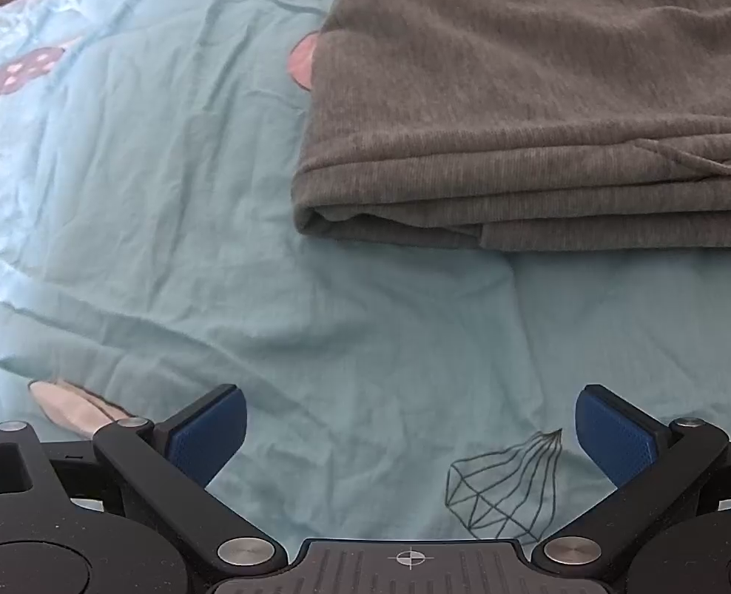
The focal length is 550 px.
Which is the more faraway one, the point at (331, 472) or the point at (240, 291)? Answer in a sentence.
Answer: In this photo, of the point at (331, 472) and the point at (240, 291), the more distant one is the point at (240, 291).
Find the distance between the light blue bed cover seen at (112, 228) and the camera. In cm, please. Answer in a sentence.
Answer: The light blue bed cover seen at (112, 228) lies at roughly 29.4 cm from the camera.
From where the camera sits, does the point at (561, 315) lie nearer than the point at (214, 66)?
Answer: yes
Say whether the point at (10, 371) is located less than 41 cm from the camera that shot this.
Answer: yes
From where this photo was taken, how far away is the point at (301, 132) (cm)? Answer in a sentence.
Answer: The point at (301, 132) lies at roughly 31.1 cm from the camera.
What is the direct line distance between the point at (10, 371) and the point at (240, 291) (cm)? Answer in a sentence.
Answer: The Euclidean distance from the point at (10, 371) to the point at (240, 291) measures 14.2 cm.
